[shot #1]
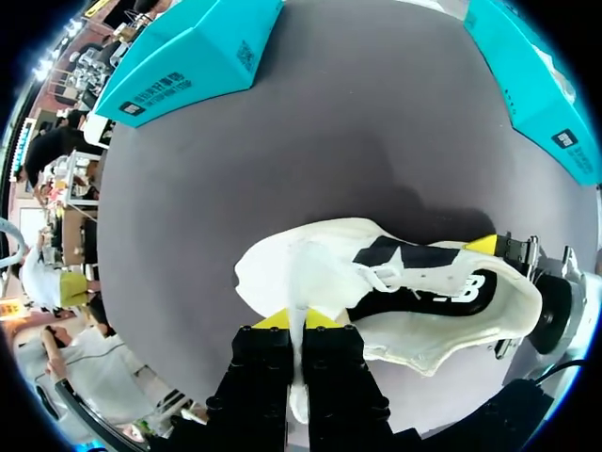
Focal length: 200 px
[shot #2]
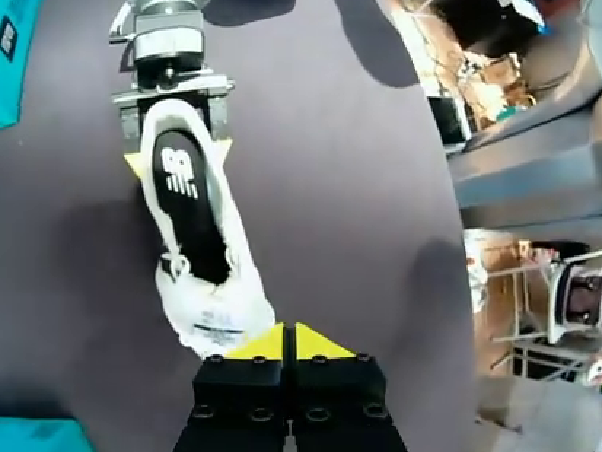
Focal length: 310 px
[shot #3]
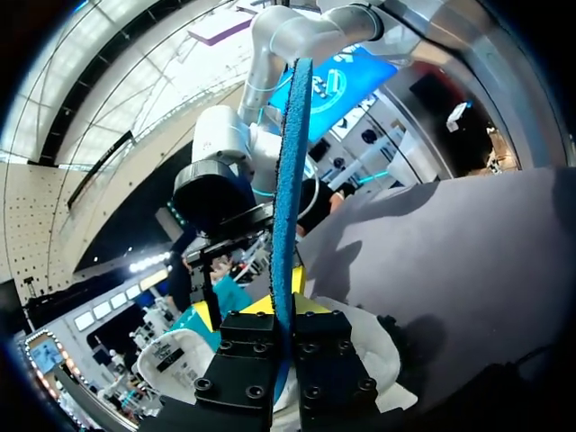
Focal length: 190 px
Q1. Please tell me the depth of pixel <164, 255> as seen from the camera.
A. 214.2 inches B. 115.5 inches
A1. A.

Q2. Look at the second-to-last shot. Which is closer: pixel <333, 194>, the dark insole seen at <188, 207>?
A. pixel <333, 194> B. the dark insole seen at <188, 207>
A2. B.

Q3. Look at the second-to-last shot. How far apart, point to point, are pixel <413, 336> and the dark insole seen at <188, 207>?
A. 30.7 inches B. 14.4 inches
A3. B.

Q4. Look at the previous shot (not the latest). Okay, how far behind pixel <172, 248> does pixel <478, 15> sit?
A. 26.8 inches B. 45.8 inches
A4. B.

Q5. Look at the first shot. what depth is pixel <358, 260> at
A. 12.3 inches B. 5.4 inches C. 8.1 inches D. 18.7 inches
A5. B.

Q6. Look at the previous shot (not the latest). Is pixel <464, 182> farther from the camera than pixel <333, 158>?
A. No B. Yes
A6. B.

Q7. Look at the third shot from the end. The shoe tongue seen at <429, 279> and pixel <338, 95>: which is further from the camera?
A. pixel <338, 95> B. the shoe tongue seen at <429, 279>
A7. A.

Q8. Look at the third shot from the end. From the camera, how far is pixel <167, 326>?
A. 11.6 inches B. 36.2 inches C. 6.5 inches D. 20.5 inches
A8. A.

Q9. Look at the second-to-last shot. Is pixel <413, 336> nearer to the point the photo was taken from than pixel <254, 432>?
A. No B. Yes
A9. A.

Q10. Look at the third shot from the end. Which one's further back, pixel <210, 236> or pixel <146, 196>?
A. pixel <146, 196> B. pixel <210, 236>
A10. A.

